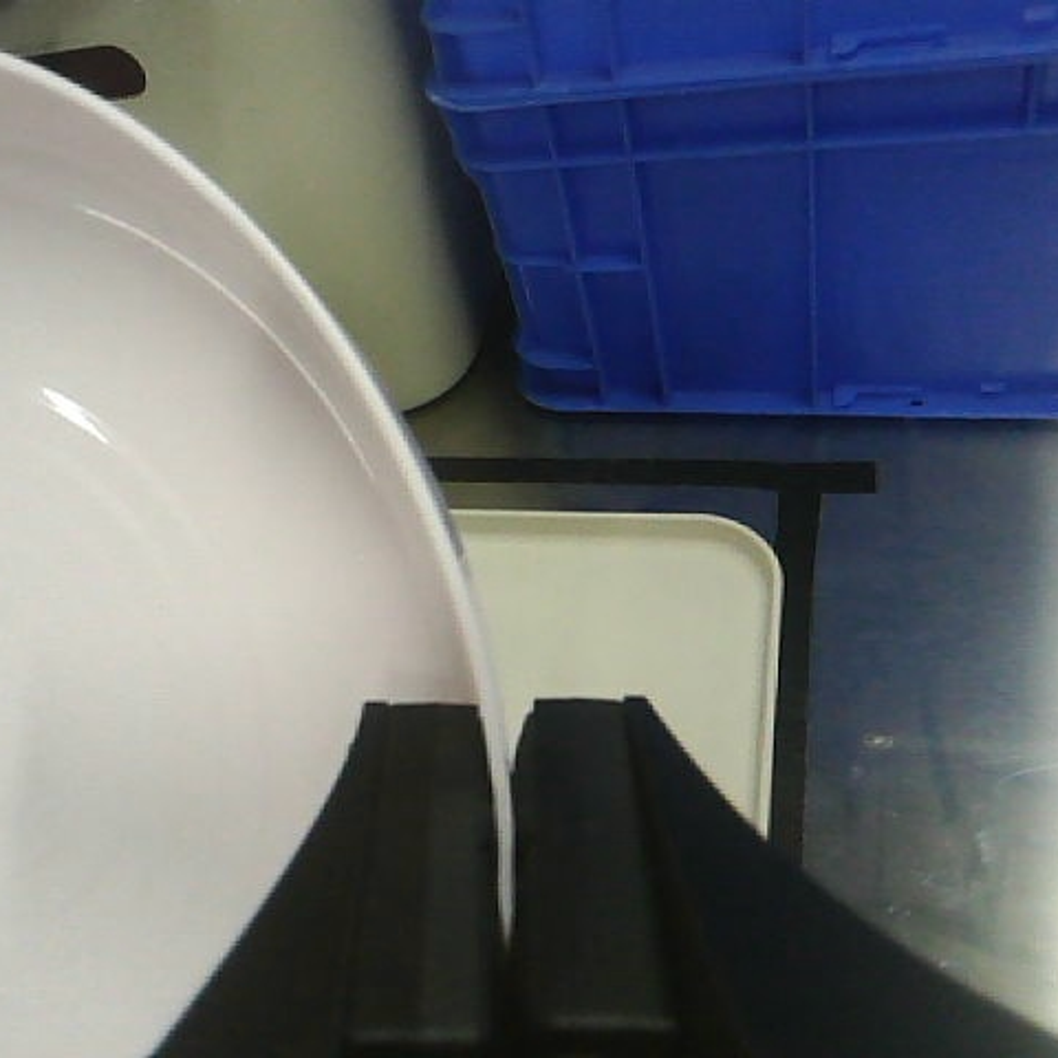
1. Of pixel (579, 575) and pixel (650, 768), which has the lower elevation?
Pixel (579, 575)
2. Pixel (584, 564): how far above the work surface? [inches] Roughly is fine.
Approximately 0 inches
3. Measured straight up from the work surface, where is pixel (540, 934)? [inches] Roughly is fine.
Approximately 11 inches
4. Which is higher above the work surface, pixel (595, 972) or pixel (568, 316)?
Pixel (595, 972)
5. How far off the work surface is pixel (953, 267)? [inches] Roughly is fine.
Approximately 3 inches
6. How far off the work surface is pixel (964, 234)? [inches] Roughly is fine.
Approximately 4 inches
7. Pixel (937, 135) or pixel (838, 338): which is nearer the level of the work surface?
Pixel (838, 338)
